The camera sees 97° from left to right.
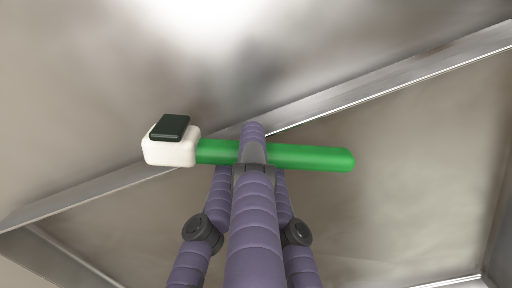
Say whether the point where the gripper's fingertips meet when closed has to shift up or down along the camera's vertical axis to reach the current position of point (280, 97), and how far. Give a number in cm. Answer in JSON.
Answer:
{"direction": "up", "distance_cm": 4.6}

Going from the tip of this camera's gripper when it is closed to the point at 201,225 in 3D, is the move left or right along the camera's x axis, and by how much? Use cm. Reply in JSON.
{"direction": "left", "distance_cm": 2.1}

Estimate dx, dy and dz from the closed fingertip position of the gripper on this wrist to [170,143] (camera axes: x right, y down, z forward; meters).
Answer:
(-0.041, -0.013, -0.014)

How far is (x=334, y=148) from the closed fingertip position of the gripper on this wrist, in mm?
51

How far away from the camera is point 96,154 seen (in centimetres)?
18.8

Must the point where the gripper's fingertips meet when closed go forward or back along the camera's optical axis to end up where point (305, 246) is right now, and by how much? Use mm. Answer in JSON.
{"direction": "back", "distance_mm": 32}

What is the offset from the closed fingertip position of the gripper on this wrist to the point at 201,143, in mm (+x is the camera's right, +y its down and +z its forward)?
(-27, -13, -3)

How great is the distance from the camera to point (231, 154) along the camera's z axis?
0.124 metres

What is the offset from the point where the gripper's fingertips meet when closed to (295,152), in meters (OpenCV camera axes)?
(0.025, -0.008, -0.003)

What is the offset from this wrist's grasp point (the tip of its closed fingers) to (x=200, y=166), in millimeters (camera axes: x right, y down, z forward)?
(-44, 7, 62)

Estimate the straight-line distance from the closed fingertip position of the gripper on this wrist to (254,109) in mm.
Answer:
54

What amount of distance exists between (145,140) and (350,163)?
0.111m

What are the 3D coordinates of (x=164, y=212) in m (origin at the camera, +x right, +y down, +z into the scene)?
(-0.090, 0.067, 0.223)

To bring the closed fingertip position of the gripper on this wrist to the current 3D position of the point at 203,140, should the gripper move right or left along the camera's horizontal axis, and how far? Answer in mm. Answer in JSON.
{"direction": "left", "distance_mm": 27}

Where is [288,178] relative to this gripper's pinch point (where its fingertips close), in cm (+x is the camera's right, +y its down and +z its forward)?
(3.2, 1.8, 7.1)

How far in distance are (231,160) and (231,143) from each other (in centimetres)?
1.0

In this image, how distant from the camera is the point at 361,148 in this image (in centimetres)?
18.5

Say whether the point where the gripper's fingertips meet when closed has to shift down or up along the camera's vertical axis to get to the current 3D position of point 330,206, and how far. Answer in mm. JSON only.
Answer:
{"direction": "down", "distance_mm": 49}

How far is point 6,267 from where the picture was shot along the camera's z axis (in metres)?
0.277
